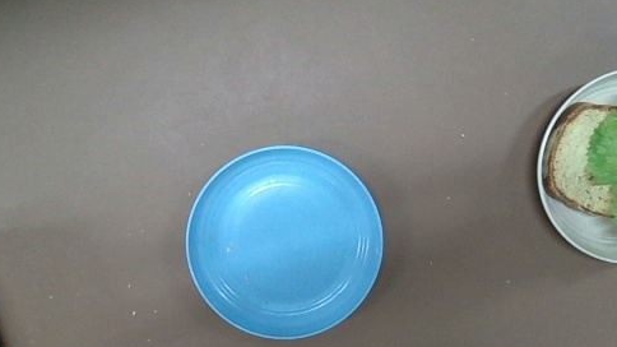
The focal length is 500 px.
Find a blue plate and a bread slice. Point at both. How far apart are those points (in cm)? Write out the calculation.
Blue plate: pixel (286, 234), depth ≈ 51.3 cm
Bread slice: pixel (566, 176), depth ≈ 49.3 cm
Gap across the image ≈ 28.8 cm
Depth gap = 51.3 − 49.3 = 2.0 cm
Total distance = √(gap across the image² + depth gap²) = √(28.8² + 2.0²) = 28.9 cm
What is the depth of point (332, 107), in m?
0.511
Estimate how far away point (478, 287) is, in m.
0.527
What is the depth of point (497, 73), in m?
0.508
